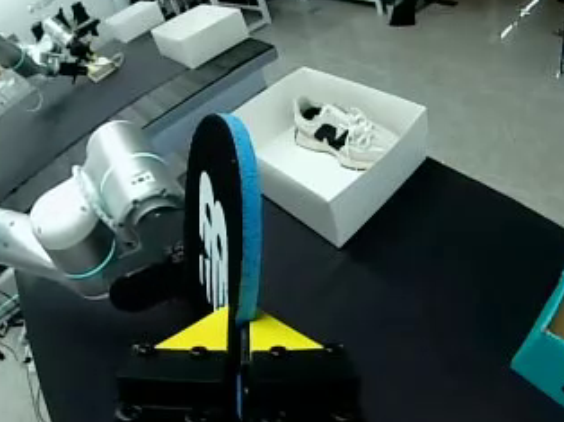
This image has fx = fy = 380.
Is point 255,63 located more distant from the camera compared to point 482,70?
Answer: Nope.
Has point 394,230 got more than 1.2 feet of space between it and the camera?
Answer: Yep.
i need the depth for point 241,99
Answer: 4.7 feet.
